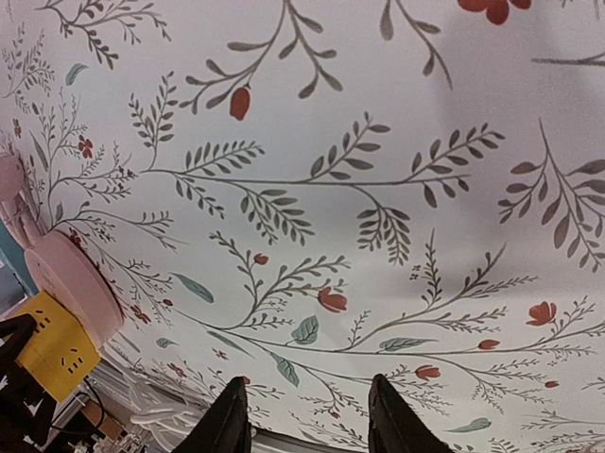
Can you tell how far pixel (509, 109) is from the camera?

6.8 centimetres

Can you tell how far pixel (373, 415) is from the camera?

8.7 centimetres

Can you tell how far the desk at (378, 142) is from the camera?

8.7 centimetres

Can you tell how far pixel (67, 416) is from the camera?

61.4 centimetres

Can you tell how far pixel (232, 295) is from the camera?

14.7 centimetres

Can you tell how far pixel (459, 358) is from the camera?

11.5 centimetres

